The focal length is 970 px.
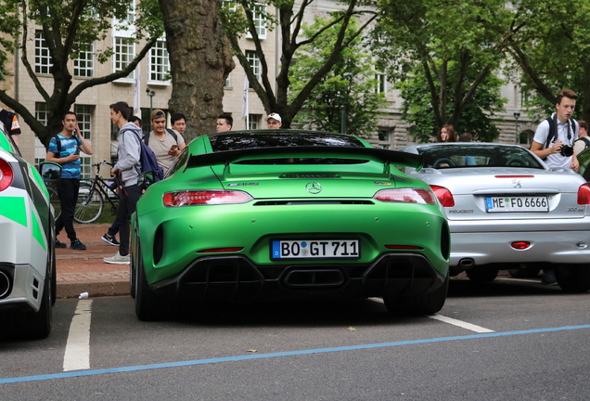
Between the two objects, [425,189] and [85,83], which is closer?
[425,189]

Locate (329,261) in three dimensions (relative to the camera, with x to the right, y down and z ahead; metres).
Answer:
(0.22, 0.39, 6.22)

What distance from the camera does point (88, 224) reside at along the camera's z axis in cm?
2038

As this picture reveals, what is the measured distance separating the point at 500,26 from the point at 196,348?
27.1 m

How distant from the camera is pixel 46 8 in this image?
97.8ft

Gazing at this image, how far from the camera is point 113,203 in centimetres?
2048

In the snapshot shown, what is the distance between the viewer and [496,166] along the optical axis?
359 inches

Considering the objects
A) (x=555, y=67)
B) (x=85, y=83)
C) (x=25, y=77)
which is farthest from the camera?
(x=25, y=77)

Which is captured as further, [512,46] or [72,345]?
[512,46]

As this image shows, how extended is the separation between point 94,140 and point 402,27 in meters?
25.9

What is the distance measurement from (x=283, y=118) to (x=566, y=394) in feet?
76.5

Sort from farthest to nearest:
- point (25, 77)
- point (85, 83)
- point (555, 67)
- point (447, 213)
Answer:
point (25, 77), point (555, 67), point (85, 83), point (447, 213)

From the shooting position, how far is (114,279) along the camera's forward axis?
30.2ft

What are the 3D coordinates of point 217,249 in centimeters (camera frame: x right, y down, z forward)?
(-49, 31, 610)

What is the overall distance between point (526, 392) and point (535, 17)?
27858 millimetres

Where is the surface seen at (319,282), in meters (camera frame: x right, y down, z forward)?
(0.16, 0.53, 6.30)

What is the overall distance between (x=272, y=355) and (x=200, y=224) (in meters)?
1.12

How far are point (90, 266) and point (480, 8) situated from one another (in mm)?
21275

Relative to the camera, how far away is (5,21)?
3056 cm

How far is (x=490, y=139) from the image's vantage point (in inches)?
1890

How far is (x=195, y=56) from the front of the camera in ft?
43.1

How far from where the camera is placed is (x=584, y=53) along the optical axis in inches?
1214

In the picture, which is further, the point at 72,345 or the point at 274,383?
the point at 72,345
